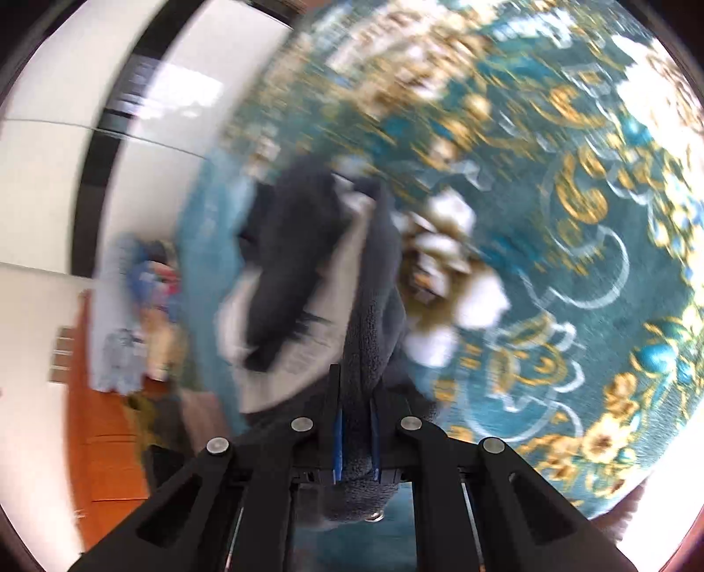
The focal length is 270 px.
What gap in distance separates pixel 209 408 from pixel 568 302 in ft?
2.280

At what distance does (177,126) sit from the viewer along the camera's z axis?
1124mm

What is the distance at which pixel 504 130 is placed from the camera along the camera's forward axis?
191 mm

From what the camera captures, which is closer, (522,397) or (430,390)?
(522,397)

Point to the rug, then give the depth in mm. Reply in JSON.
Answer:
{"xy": [549, 263], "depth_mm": 166}

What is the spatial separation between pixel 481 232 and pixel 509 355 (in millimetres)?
107

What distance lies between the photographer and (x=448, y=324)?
22.7 cm

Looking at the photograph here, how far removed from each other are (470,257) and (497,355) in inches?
3.43

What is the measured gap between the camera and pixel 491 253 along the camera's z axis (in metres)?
0.204

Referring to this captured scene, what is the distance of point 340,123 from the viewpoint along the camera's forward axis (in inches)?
14.67

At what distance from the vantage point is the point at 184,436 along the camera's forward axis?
467 millimetres

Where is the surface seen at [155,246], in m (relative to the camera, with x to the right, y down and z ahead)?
(-1.121, -0.317, 1.232)

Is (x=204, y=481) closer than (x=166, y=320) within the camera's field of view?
Yes

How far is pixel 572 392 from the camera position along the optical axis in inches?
5.68

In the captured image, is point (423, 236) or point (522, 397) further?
point (423, 236)

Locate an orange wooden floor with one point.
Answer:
(105, 431)

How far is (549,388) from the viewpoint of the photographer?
0.157 metres

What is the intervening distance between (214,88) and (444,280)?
1.772 metres

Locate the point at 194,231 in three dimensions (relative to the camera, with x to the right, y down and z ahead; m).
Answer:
(-0.656, -0.295, 0.968)
